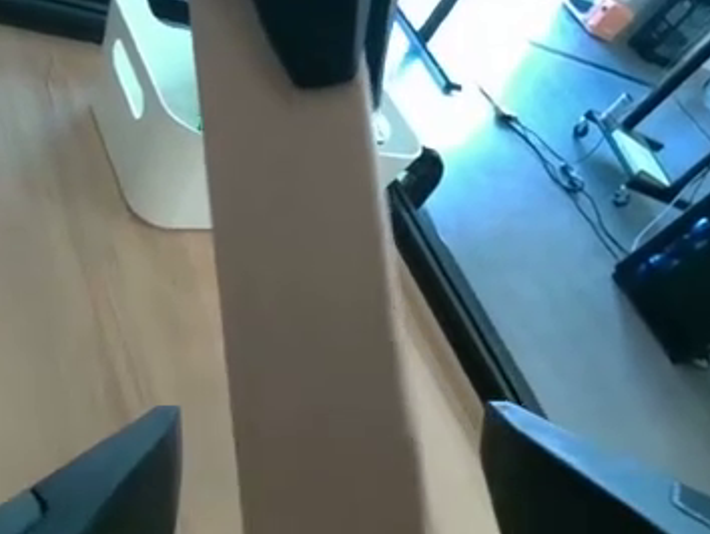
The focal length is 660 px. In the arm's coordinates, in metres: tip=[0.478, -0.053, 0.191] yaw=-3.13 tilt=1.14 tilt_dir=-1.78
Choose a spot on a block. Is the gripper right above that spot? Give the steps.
Block: pixel (305, 300)
Where the gripper would land: (342, 429)
Gap right in the picture: about -0.012 m
Gap up in the picture: about 0.015 m
Picture right, in the arm's axes = (cos(yaw), sin(yaw)) = (cos(-3.13), sin(-3.13)) = (-1.000, -0.012)
Picture up, in the arm's axes = (-sin(yaw), cos(yaw)) = (0.012, -1.000)
Move = gap right * picture right + gap up * picture up = -0.012 * (-1.000, -0.012) + 0.015 * (0.012, -1.000) = (0.012, -0.015) m
Target = tip + move = (0.478, -0.053) + (0.012, -0.015) = (0.490, -0.068) m
Distance to move = sqrt(0.012^2 + (-0.015)^2) = 0.019 m
Lined up (within 0.02 m)? 0.019 < 0.02, so yes
